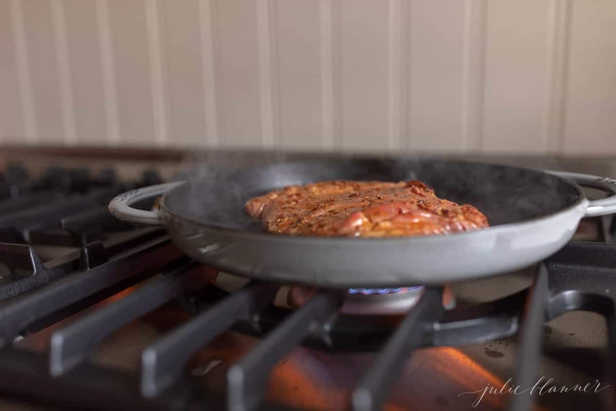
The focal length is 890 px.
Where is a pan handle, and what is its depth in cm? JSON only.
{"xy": [137, 196], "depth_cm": 71.1}
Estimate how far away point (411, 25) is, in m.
0.905
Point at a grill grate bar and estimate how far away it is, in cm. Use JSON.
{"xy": [118, 317], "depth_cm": 55.3}
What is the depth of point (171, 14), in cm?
101.3
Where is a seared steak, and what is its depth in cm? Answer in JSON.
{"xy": [362, 210], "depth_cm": 62.8}
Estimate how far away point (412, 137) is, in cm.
93.5
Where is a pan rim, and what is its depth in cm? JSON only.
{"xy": [384, 240], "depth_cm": 53.6}
